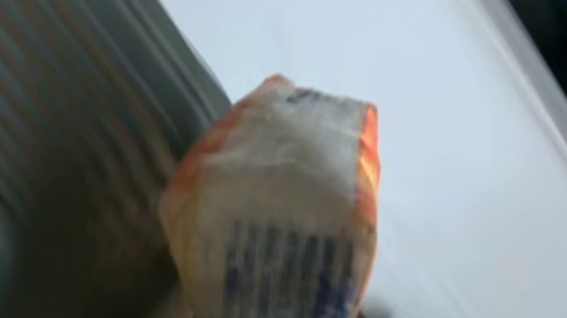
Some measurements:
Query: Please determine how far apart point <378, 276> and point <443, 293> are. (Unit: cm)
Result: 9.0
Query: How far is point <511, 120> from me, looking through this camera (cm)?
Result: 49.2
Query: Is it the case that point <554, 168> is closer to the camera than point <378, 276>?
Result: yes
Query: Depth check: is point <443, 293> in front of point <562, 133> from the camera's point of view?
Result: no
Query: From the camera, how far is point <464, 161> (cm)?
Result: 53.3
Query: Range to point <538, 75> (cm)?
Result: 47.5
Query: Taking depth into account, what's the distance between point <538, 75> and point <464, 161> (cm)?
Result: 11.8
